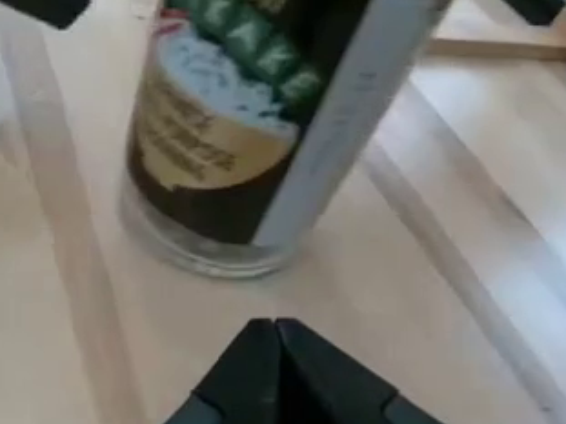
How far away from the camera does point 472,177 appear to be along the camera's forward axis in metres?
0.248

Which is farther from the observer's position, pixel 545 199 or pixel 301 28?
pixel 545 199

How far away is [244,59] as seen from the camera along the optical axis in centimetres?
11.6

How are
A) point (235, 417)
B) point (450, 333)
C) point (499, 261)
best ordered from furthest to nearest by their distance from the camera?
point (499, 261) → point (450, 333) → point (235, 417)

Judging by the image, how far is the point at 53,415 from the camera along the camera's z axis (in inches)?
4.69

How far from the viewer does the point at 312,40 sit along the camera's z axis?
112 mm

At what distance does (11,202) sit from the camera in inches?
6.00

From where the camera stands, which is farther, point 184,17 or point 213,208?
point 213,208

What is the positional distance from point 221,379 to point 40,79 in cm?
15.0

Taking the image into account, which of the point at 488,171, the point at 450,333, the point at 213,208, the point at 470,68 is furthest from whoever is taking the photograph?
the point at 470,68

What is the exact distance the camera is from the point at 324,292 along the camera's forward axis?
174mm

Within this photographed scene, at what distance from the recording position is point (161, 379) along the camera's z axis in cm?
13.5

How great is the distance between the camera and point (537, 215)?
24.7 centimetres

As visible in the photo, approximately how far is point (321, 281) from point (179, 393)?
59 millimetres

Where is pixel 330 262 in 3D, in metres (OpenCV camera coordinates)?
(0.014, 0.016, 0.184)

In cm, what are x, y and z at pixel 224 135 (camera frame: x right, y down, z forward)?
(-1.3, -1.6, 12.8)

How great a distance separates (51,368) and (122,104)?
10.0 cm

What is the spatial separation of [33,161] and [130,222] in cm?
3.4

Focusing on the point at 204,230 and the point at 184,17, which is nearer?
the point at 184,17

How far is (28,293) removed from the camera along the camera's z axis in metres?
0.136

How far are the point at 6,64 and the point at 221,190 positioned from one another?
4.04 inches

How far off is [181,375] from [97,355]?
0.066 ft

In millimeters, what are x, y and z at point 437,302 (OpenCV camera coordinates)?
(47, 29, 190)
